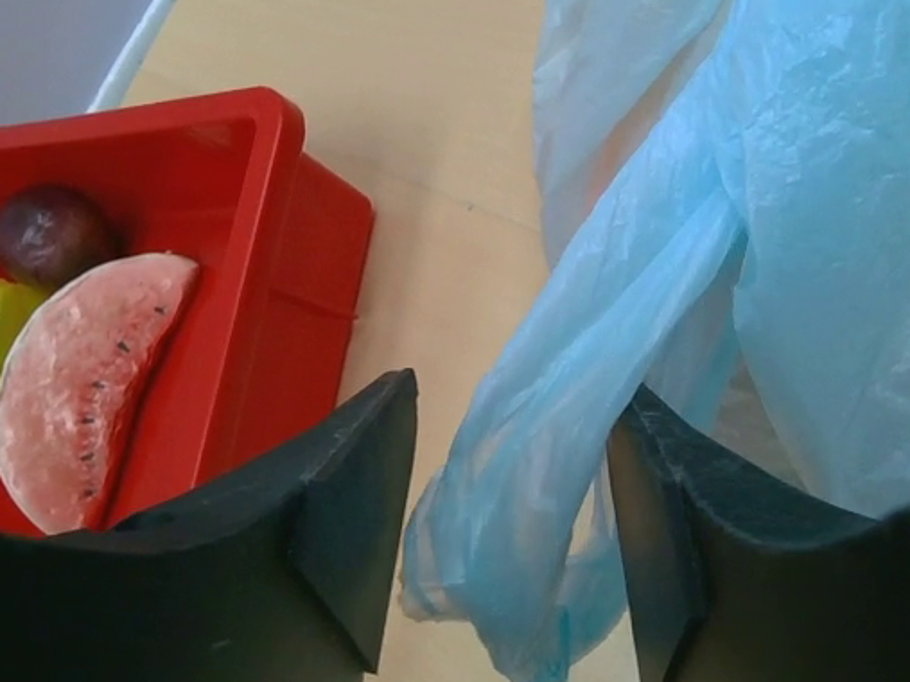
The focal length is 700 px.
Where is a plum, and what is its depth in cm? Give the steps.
Location: (47, 234)
Edges: (29, 191), (74, 276)
Apparent span = sqrt((74 - 29)**2 + (276 - 191)**2) = 96 px
True span ~ 5.1 cm
Depth = focal length * true span / apparent span = 700 * 5.1 / 96 = 37.2 cm
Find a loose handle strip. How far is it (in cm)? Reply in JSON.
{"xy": [559, 406], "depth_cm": 11.1}
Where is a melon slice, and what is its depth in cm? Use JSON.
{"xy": [81, 386], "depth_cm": 34.3}
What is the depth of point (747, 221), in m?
0.101
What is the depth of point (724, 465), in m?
0.092
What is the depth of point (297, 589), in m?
0.081
